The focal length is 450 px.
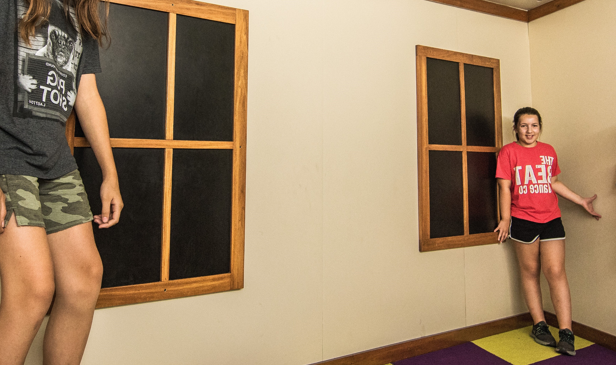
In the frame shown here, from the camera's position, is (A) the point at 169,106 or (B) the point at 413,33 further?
(B) the point at 413,33

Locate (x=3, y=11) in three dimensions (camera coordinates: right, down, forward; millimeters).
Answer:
(-888, -503, 1282)

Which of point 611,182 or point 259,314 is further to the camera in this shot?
point 611,182

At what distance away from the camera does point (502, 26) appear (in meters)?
3.13

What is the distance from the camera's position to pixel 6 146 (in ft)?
4.24

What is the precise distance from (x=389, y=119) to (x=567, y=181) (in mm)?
1383

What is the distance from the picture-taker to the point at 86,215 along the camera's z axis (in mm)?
1499

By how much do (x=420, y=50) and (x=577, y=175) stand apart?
1339 millimetres

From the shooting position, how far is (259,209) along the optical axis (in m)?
2.19

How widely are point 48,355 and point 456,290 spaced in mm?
2218

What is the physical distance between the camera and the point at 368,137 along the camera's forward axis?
2529 millimetres

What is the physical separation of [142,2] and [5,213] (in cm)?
113

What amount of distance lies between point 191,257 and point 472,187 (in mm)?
1875

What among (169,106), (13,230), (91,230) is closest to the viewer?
(13,230)

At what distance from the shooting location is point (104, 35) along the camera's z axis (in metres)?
1.69

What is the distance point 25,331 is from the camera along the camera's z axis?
4.25ft

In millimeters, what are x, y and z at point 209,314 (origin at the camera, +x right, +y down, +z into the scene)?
(-443, 584, 2082)

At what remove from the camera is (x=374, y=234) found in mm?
2545

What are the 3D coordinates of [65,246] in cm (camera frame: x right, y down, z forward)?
(-77, 19, 145)

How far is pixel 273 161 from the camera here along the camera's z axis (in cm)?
223

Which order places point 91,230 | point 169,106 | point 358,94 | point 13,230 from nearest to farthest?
point 13,230 → point 91,230 → point 169,106 → point 358,94

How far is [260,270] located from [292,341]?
401 millimetres

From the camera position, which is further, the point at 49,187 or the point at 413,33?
the point at 413,33
